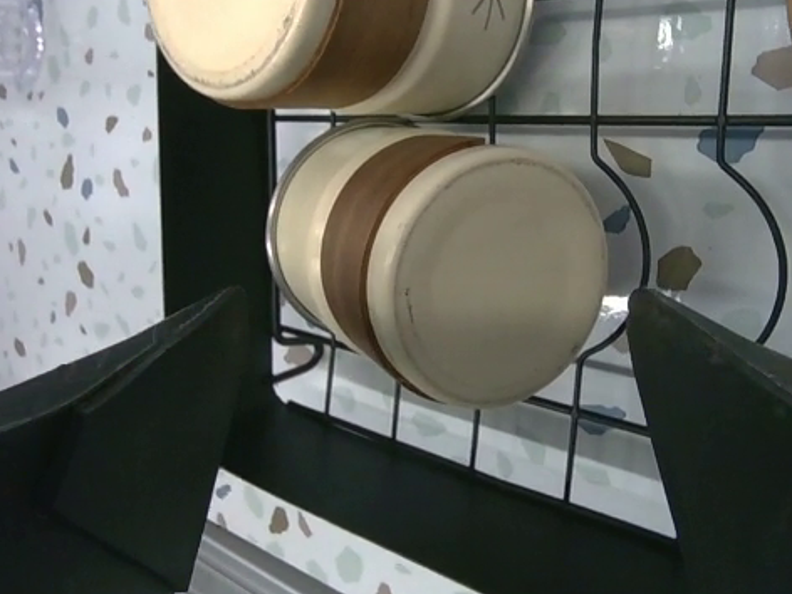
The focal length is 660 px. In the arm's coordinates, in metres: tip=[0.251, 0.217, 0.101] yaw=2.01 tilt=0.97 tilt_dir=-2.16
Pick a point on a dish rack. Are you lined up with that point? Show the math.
Dish rack: at (536, 551)
Going straight down, the gripper lands at: (436, 306)
Error right in the picture ≈ 0.003 m
Error up in the picture ≈ -0.079 m
Picture right, in the arm's axes = (cos(yaw), sin(yaw)) = (cos(2.01), sin(2.01)) = (-0.425, 0.905)
Picture up, in the arm's axes = (-sin(yaw), cos(yaw)) = (-0.905, -0.425)
Move = error right × picture right + error up × picture up = 0.003 × (-0.425, 0.905) + (-0.079) × (-0.905, -0.425) = (0.070, 0.036) m
Target = tip + move = (0.251, 0.217) + (0.070, 0.036) = (0.321, 0.253) m
Length of the move = √(0.070² + 0.036²) = 0.079 m
Lined up (within 0.02 m)? 0.079 ≥ 0.02, so no
